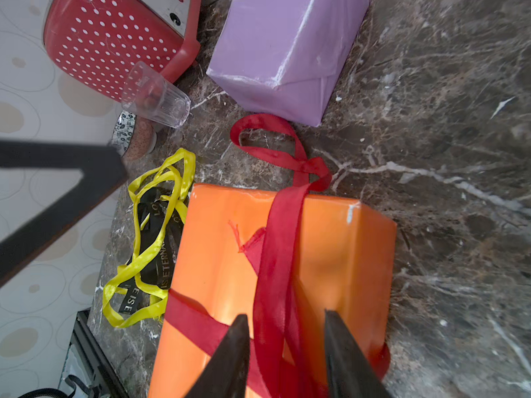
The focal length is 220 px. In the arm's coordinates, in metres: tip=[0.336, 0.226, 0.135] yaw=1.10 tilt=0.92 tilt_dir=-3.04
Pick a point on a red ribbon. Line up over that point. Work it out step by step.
Red ribbon: at (278, 260)
Going straight down, the gripper lands at: (305, 317)
Offset right in the image: about -0.011 m
Offset up in the image: about 0.025 m
Image right, in the arm's axes = (cos(yaw), sin(yaw)) = (cos(1.10), sin(1.10)) = (0.454, 0.891)
Image up, in the arm's axes = (-sin(yaw), cos(yaw)) = (-0.891, 0.454)
Move = offset right * image right + offset up * image up = -0.011 * (0.454, 0.891) + 0.025 * (-0.891, 0.454) = (-0.027, 0.002) m
Target = tip + move = (0.336, 0.226) + (-0.027, 0.002) = (0.309, 0.228) m
Distance to move = sqrt((-0.027)^2 + 0.002^2) = 0.027 m
Lined up before moving (within 0.02 m)? 0.027 >= 0.02, so no
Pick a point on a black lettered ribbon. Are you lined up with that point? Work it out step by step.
Black lettered ribbon: at (160, 257)
Going straight down, the gripper lands at: (305, 317)
Offset right in the image: about -0.328 m
Offset up in the image: about 0.028 m
Image right, in the arm's axes = (cos(yaw), sin(yaw)) = (cos(1.10), sin(1.10)) = (0.454, 0.891)
Image up, in the arm's axes = (-sin(yaw), cos(yaw)) = (-0.891, 0.454)
Move = offset right * image right + offset up * image up = -0.328 * (0.454, 0.891) + 0.028 * (-0.891, 0.454) = (-0.174, -0.280) m
Target = tip + move = (0.336, 0.226) + (-0.174, -0.280) = (0.162, -0.054) m
Distance to move = sqrt((-0.174)^2 + (-0.280)^2) = 0.330 m
Lined up (within 0.02 m)? 0.330 >= 0.02, so no
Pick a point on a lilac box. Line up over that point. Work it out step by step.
Lilac box: at (286, 48)
Going straight down, the gripper lands at: (305, 317)
Offset right in the image: about -0.032 m
Offset up in the image: about 0.193 m
Image right, in the arm's axes = (cos(yaw), sin(yaw)) = (cos(1.10), sin(1.10)) = (0.454, 0.891)
Image up, in the arm's axes = (-sin(yaw), cos(yaw)) = (-0.891, 0.454)
Move = offset right * image right + offset up * image up = -0.032 * (0.454, 0.891) + 0.193 * (-0.891, 0.454) = (-0.186, 0.059) m
Target = tip + move = (0.336, 0.226) + (-0.186, 0.059) = (0.150, 0.285) m
Distance to move = sqrt((-0.186)^2 + 0.059^2) = 0.195 m
Lined up before moving (within 0.02 m)? 0.195 >= 0.02, so no
